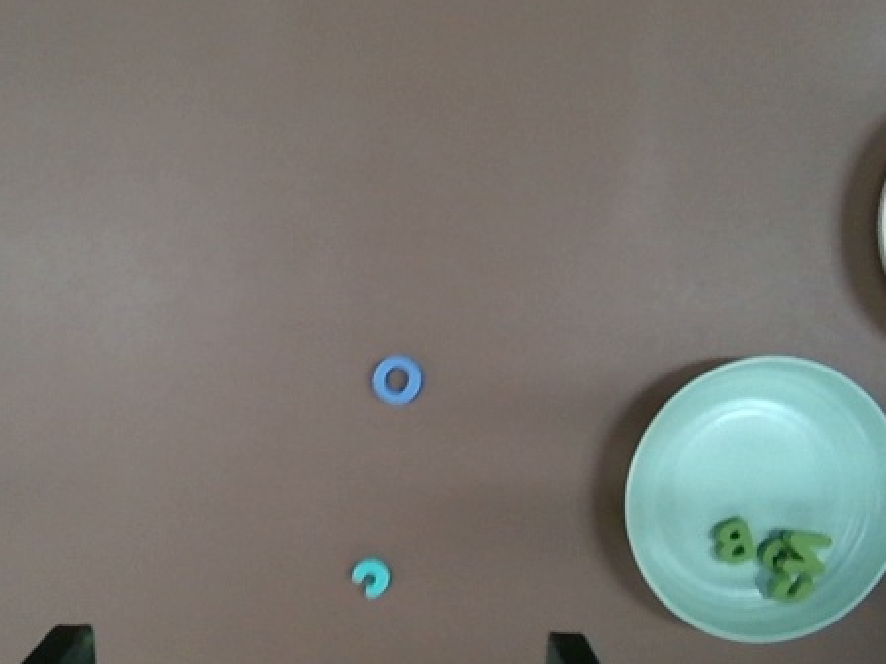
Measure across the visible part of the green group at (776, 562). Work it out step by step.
Real size: about 7.6 cm
Opposite edges: (716, 550), (821, 571)
Size in the image = sqrt((821 - 716)^2 + (571 - 550)^2) = 107 px
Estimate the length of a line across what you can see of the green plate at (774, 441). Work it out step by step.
Real size: about 19.9 cm
Opposite edges: (766, 356), (766, 641)
Size in the image = 641 - 356 = 285 px
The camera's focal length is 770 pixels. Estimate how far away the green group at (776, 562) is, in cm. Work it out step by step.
Distance = focal length * real size / size in the image = 770 * 7.6 / 107 = 54.7 cm
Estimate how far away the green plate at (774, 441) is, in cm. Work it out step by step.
Distance = focal length * real size / size in the image = 770 * 19.9 / 285 = 53.8 cm
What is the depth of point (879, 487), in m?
0.535
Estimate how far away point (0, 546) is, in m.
0.525
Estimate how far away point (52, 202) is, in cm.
51.1
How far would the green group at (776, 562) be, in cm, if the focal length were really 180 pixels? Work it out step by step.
Distance = focal length * real size / size in the image = 180 * 7.6 / 107 = 12.8 cm
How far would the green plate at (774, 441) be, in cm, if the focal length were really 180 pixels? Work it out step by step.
Distance = focal length * real size / size in the image = 180 * 19.9 / 285 = 12.6 cm
